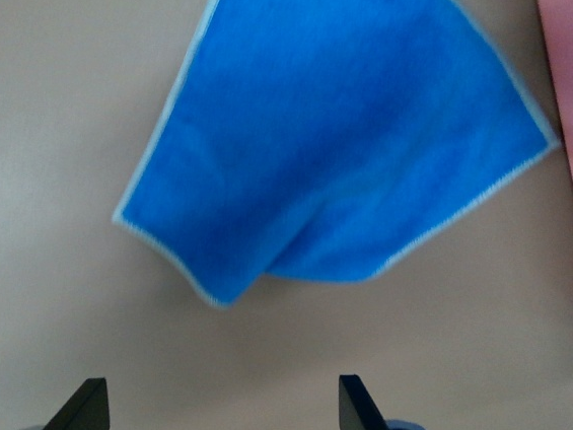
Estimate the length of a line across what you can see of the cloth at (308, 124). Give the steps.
True size: about 25.0 cm
Opposite edges: (146, 239), (465, 14)
Apparent size = sqrt((465 - 146)^2 + (239 - 14)^2) = 390 px
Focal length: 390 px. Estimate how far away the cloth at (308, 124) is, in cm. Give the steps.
Depth = focal length * true size / apparent size = 390 * 25.0 / 390 = 25.0 cm
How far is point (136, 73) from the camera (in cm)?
24.7
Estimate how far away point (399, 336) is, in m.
0.32
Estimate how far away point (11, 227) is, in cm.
30.0
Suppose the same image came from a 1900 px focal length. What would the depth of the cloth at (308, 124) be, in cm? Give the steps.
Depth = focal length * true size / apparent size = 1900 * 25.0 / 390 = 121.8 cm
